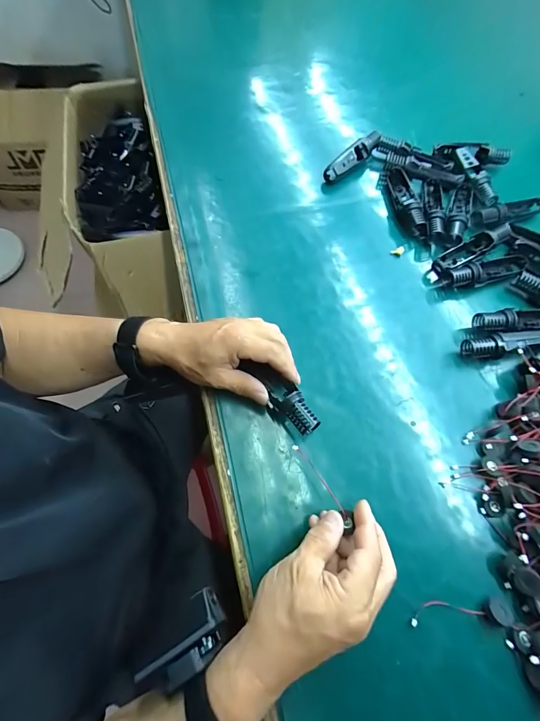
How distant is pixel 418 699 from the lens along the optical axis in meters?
0.278

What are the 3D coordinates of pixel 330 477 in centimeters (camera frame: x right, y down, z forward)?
(6.4, 12.3, 34.8)

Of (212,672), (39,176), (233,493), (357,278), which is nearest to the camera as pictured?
(212,672)

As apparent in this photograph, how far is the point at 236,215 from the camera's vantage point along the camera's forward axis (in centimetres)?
48.7

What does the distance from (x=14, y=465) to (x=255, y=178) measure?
0.482 meters

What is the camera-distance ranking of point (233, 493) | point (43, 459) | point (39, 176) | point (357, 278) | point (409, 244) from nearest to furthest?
1. point (43, 459)
2. point (233, 493)
3. point (357, 278)
4. point (409, 244)
5. point (39, 176)

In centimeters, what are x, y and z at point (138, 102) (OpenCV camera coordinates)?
(-32.9, -64.4, 82.3)

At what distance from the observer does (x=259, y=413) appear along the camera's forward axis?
0.372 m

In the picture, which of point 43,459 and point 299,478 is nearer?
point 43,459

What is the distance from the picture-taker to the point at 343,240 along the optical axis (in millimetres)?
463

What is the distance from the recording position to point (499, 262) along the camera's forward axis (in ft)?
1.487

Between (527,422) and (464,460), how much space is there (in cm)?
8.3

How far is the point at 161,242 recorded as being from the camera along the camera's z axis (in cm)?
64.6

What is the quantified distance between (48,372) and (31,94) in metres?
1.351

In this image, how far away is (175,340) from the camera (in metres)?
0.331

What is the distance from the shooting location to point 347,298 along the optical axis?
434 millimetres

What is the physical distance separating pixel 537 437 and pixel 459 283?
20.1 cm

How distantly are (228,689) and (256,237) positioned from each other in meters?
0.464

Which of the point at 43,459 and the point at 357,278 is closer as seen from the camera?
the point at 43,459

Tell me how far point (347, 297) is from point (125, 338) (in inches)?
10.83

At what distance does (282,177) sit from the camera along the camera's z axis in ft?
1.684

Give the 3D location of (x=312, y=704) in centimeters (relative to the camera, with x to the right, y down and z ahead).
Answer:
(3.4, 27.8, 26.6)
